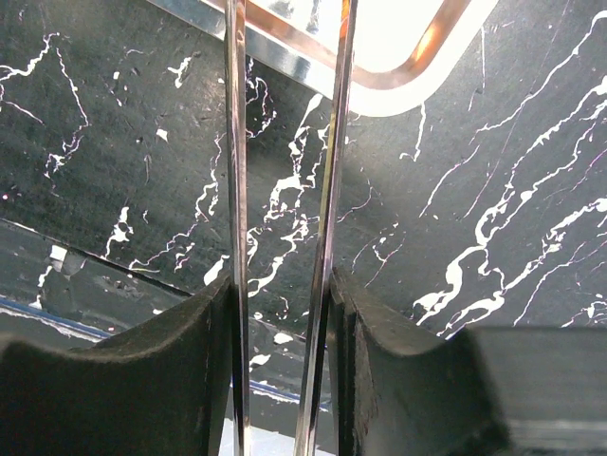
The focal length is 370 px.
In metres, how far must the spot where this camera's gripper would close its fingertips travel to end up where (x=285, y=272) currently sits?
0.105

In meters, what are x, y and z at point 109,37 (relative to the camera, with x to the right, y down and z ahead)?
(-0.091, -0.091, 0.173)

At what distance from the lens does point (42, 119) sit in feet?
0.626

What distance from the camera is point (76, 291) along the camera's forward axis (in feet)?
0.837

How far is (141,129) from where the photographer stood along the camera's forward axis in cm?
19.7

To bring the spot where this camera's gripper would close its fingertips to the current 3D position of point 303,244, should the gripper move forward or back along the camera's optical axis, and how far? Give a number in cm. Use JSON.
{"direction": "forward", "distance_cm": 9.3}

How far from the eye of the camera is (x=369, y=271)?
0.845 ft

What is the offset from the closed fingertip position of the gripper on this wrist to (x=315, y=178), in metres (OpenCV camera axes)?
(0.015, -0.048, 0.069)

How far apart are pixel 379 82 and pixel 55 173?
18.3 cm

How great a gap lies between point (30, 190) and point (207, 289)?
0.542ft

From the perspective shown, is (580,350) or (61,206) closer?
(580,350)

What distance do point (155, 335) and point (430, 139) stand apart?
182 mm

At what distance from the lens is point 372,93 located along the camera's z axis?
7.31 inches

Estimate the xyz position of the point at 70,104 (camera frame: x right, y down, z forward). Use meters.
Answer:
(-0.119, -0.064, 0.188)

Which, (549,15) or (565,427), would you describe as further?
(549,15)

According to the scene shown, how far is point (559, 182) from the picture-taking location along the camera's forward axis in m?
0.229

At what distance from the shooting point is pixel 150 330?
0.266 feet

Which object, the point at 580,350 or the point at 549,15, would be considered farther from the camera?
the point at 549,15

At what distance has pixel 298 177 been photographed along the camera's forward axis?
21.7cm

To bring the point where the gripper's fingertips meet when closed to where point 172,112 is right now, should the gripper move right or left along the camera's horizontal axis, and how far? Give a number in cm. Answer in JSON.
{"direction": "left", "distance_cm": 6.1}

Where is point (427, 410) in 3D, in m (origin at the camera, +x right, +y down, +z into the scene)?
(0.016, 0.023, 0.047)

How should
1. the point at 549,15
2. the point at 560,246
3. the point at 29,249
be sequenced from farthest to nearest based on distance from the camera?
1. the point at 560,246
2. the point at 29,249
3. the point at 549,15

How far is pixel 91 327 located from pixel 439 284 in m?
0.257

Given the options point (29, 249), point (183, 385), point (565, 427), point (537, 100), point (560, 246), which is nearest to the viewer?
point (565, 427)

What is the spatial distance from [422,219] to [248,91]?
5.17 inches

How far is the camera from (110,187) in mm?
213

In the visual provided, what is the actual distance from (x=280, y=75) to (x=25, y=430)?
0.594 feet
